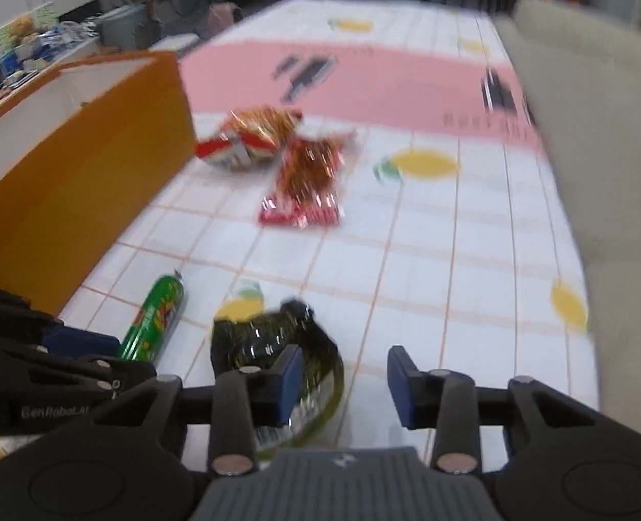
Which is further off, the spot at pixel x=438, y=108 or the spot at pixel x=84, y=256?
My answer is the spot at pixel x=438, y=108.
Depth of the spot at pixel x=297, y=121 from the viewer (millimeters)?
360 mm or so.
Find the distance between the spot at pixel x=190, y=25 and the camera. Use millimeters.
The spot at pixel x=190, y=25 sits about 2260 mm away.
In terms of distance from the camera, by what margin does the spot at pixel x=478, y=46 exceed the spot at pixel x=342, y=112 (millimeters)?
The spot at pixel x=478, y=46 sits 187 mm further back.
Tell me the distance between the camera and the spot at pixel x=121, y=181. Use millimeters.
Its depth is about 284 mm.
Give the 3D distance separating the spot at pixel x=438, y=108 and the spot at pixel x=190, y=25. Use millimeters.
2617 mm or so.
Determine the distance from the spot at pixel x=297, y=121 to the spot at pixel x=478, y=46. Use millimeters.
I get 490 mm.
